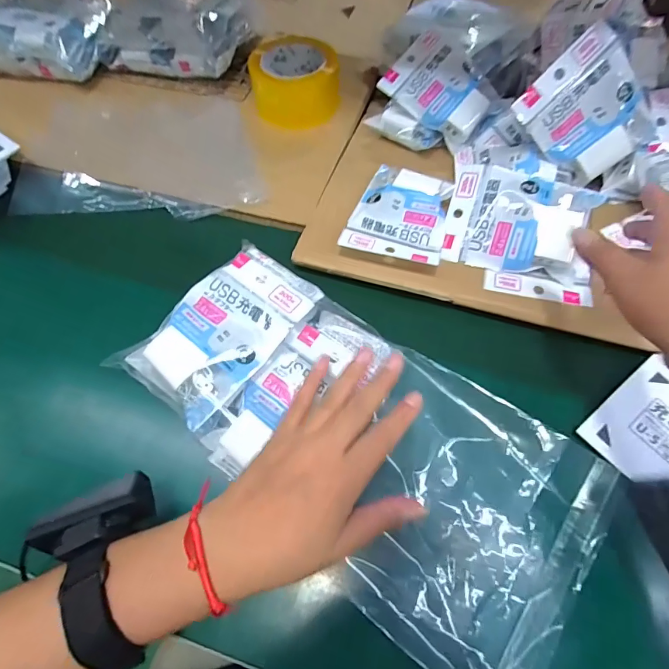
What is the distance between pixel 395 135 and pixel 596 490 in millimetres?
419

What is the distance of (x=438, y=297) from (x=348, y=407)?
0.558 ft

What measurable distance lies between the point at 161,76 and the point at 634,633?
76.6 cm

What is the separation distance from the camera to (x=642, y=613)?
0.914ft

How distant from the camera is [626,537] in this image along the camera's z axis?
302 mm

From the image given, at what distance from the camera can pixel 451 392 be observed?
0.354 meters

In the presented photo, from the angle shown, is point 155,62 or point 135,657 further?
point 155,62

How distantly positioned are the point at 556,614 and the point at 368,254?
32.4 centimetres

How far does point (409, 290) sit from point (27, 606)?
0.358 m

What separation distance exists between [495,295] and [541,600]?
24.6cm

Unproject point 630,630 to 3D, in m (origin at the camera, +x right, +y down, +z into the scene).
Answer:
(0.197, 0.197, 0.276)

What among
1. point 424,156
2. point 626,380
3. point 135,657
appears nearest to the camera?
point 135,657

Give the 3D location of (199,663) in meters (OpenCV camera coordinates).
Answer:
(-0.138, 0.335, 0.422)

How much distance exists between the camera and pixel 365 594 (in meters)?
0.277

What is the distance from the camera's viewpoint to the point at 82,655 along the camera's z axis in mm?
218

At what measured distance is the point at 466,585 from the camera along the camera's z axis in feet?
0.971

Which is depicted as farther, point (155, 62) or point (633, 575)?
point (155, 62)

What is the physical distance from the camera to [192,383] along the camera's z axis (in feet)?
1.036

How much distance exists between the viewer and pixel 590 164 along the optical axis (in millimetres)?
433

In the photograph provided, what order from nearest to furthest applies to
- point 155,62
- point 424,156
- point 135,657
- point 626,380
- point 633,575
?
point 135,657, point 633,575, point 626,380, point 424,156, point 155,62

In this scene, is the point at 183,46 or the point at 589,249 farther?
the point at 183,46

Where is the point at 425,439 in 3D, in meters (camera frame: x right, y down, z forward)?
(0.073, 0.084, 0.334)

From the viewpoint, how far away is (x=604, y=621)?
283 mm
